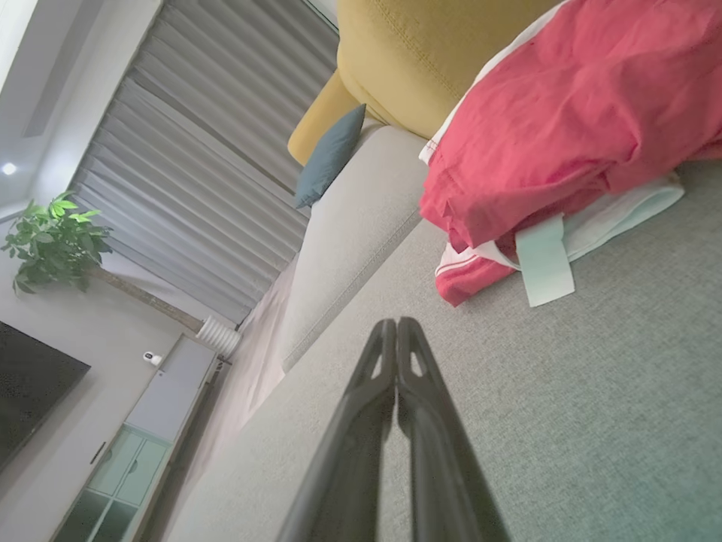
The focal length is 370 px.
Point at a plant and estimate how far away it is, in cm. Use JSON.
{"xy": [55, 241], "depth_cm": 281.5}
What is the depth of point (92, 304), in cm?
305.0
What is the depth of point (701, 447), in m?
0.124
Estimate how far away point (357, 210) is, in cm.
83.4
